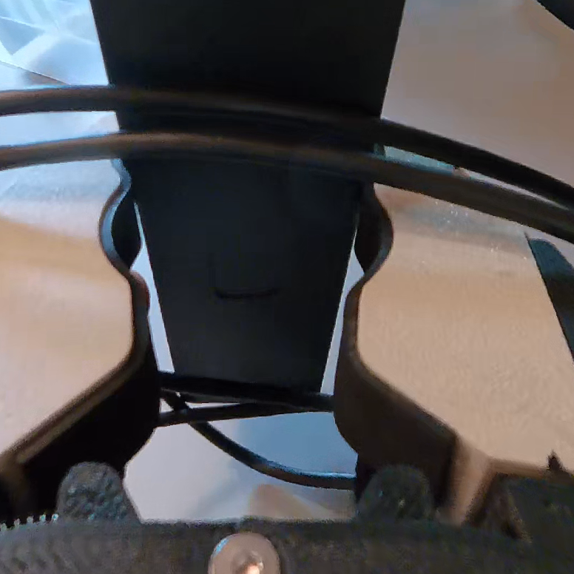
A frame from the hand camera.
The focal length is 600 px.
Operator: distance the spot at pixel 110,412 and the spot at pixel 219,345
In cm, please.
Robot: About 8.2 cm.
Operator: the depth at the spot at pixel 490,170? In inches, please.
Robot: It's about 4.2 in away.
